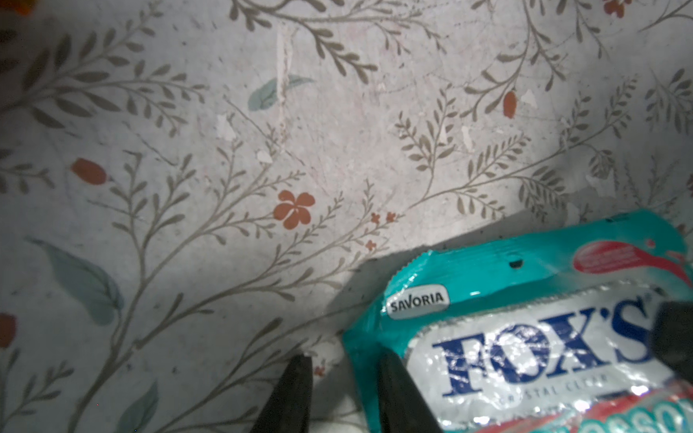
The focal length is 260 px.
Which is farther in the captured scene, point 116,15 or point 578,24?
point 578,24

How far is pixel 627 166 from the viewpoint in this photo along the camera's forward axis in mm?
135

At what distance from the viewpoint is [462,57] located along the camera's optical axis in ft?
0.358

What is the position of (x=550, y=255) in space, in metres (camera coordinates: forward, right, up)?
(0.106, 0.081, -0.015)

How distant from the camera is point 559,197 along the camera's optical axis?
124 millimetres

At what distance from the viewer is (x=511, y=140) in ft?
0.382

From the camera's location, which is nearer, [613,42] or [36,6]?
[36,6]

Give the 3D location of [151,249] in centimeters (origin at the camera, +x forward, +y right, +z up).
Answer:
(8.3, -6.2, -1.0)

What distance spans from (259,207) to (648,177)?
19.2cm

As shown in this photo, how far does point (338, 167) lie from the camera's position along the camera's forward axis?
3.83 inches

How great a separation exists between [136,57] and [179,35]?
14 mm

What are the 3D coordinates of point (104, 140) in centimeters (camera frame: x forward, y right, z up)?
(7.9, -7.4, 2.2)

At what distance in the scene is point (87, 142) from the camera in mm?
77

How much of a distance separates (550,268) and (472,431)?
0.063 m

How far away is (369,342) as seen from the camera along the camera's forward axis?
93 mm

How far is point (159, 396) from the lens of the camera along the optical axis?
3.33 inches

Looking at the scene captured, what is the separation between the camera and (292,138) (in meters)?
0.093

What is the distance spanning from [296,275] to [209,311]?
0.099ft

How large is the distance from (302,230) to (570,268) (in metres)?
0.104

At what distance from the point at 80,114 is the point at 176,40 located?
35mm

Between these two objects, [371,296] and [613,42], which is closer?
[371,296]
